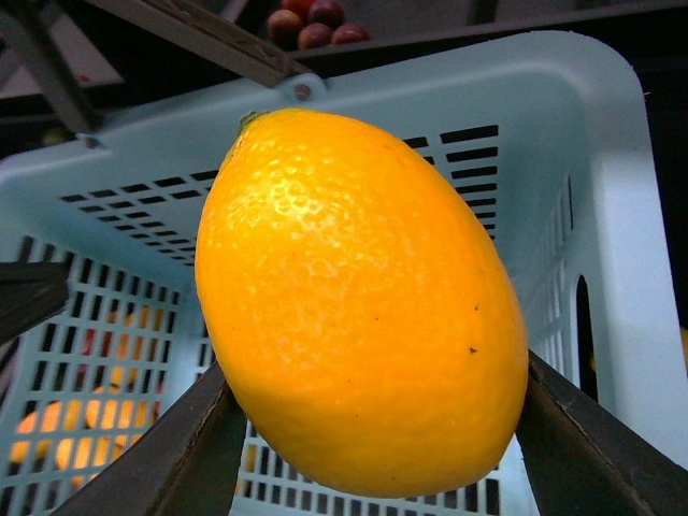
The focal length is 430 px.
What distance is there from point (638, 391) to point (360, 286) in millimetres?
96

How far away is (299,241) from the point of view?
6.8 centimetres

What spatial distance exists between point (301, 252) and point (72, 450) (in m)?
0.35

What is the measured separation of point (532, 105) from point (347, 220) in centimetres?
13.8

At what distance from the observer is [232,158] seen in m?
0.08

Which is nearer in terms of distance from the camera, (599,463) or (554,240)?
(599,463)

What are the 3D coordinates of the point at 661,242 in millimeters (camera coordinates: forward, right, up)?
(125, 94, 6)

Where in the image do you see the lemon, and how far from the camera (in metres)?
(360,313), 0.067 metres

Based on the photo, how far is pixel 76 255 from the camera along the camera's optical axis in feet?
1.09

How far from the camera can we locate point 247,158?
0.08 meters

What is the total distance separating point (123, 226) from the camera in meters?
0.34

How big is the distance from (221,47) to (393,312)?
0.15 metres

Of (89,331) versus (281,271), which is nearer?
(281,271)

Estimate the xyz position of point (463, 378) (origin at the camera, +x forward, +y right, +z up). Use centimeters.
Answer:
(6.8, 1.9, -1.8)

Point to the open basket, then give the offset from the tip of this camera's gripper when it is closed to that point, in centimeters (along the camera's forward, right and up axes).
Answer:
(633, 216), offset (3.0, 8.1, 3.7)

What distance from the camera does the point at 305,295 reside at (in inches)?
2.67

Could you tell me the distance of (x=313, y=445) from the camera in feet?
0.24

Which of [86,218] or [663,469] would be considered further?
[86,218]

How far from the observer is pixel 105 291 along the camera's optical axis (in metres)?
0.35
